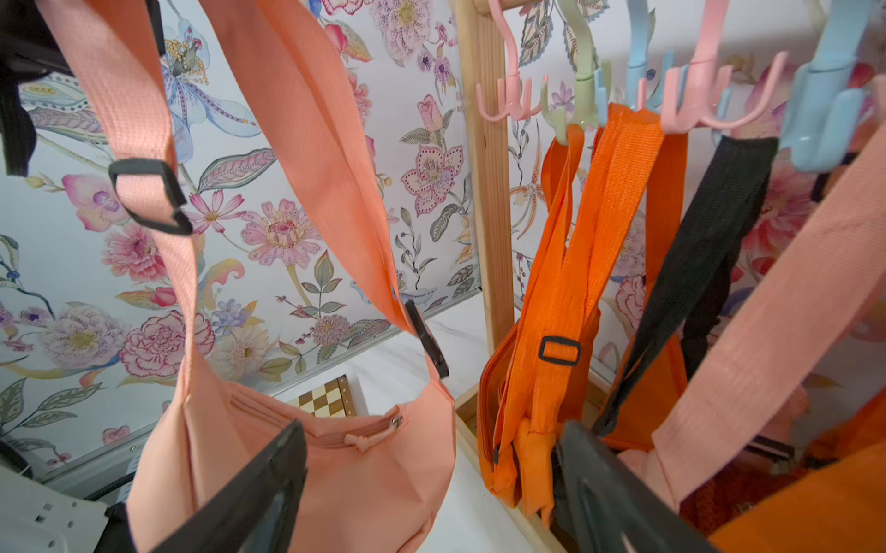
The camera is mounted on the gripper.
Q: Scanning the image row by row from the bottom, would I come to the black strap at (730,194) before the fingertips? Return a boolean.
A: False
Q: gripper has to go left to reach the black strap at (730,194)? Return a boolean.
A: False
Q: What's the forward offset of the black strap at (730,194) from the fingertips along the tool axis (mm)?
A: 118 millimetres
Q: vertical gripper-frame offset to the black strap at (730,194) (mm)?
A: Up 42 millimetres
